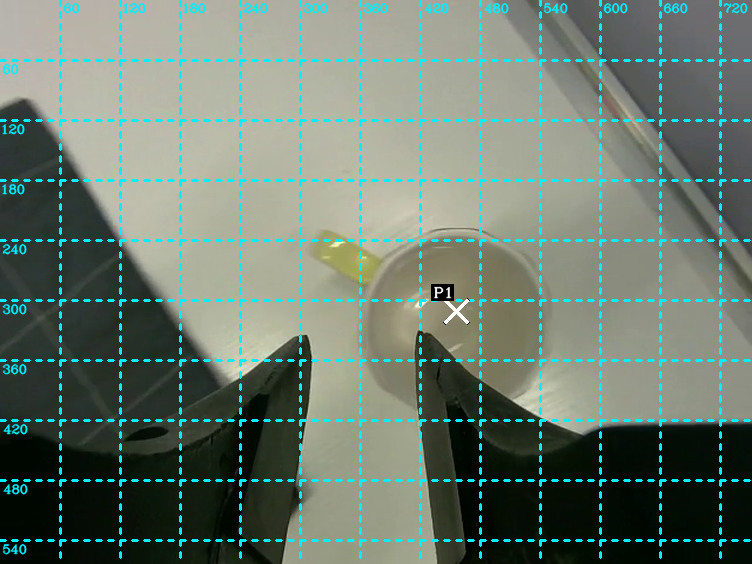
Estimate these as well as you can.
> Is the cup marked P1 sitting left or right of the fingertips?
right
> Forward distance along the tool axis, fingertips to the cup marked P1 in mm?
103
